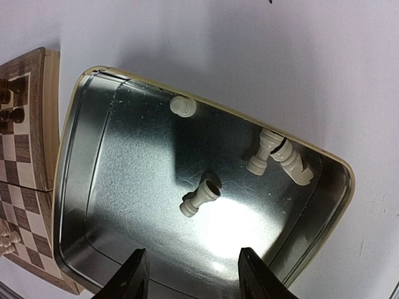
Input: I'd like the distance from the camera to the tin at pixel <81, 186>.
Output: About 17.2 cm.
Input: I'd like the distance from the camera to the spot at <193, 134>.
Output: About 16.5 cm.
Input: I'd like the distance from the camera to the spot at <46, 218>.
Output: About 18.2 cm.
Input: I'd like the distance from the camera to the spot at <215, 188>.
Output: About 16.2 cm.
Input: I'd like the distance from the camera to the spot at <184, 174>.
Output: About 17.1 cm.
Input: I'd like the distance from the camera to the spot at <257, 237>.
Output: About 16.7 cm.
